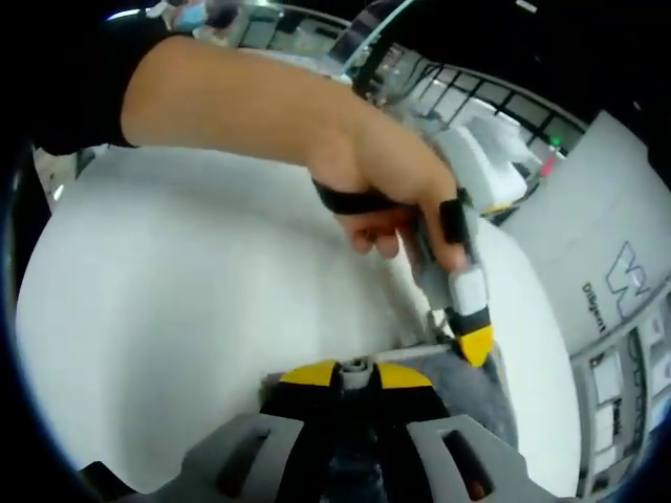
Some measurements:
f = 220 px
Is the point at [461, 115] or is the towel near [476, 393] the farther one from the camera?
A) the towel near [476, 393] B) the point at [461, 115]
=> B
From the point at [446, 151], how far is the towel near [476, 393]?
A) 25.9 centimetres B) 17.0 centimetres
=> B
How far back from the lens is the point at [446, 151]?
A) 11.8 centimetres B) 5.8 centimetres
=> A
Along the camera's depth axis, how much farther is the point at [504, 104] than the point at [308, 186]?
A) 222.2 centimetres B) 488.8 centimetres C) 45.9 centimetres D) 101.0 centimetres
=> A
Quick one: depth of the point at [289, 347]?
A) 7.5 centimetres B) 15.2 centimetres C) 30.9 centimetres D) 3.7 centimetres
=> B
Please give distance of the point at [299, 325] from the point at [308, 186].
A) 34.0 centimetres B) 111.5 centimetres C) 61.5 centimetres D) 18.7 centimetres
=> D
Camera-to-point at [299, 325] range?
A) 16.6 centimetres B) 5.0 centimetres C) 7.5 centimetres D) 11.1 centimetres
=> A
